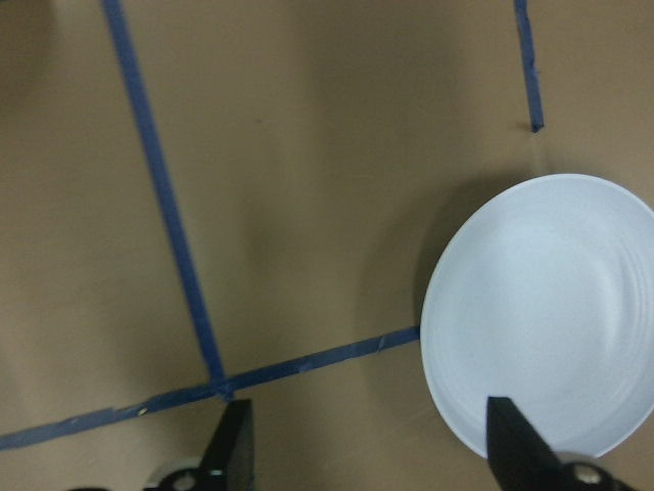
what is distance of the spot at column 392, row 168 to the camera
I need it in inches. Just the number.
12.9
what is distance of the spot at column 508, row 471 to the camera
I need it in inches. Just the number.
5.2
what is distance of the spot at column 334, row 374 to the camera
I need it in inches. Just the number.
13.2
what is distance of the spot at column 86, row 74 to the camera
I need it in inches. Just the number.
11.1
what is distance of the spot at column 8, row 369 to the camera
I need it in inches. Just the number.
11.4
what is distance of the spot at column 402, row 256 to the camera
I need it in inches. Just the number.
13.3
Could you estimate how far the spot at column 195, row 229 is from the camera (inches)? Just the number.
12.0
